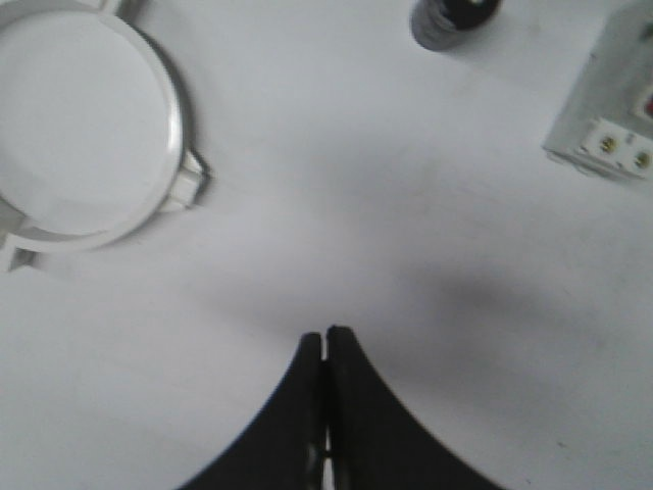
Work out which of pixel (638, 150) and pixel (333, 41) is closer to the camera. pixel (638, 150)
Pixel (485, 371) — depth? 28.3 cm
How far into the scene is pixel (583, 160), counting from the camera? 23.8 cm
